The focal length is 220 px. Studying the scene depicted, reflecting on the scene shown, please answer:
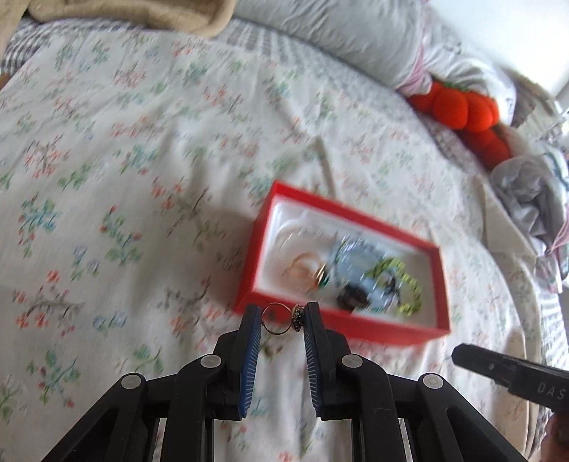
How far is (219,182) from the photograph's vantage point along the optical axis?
23.7 centimetres

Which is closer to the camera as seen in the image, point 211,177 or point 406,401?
point 406,401

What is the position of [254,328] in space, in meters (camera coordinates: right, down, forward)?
(-0.012, 0.033, 0.092)

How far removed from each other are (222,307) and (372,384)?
0.464ft

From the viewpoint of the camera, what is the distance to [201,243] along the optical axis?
0.20 meters

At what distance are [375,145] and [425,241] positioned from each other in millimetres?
234

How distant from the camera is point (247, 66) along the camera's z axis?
32.6cm

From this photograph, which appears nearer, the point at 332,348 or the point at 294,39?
the point at 332,348

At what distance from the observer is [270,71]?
1.103 ft

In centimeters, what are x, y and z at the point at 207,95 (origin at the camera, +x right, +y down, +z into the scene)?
(-11.1, -20.5, 31.7)

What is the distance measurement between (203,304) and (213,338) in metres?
0.03

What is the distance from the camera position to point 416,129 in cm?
47.6

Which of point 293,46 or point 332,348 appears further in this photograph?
point 293,46

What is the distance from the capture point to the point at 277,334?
19.4 cm

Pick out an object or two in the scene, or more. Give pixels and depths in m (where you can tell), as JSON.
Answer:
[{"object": "dark stone", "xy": [279, 318], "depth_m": 0.182}, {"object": "red box", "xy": [248, 269]}, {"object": "orange plush toy", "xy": [458, 106], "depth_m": 0.569}]

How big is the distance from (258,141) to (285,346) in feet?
0.78

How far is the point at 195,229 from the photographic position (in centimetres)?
20.4

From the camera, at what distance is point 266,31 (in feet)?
1.57
